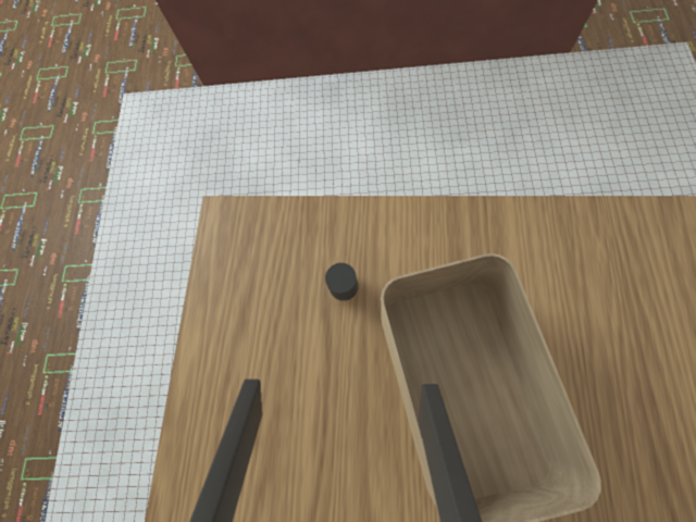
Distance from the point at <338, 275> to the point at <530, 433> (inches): 7.2
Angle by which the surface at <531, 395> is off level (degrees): 89
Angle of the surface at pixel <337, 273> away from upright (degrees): 90
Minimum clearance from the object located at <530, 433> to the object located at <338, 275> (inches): 1.1
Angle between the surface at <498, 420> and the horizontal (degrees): 0
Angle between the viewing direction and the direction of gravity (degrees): 20
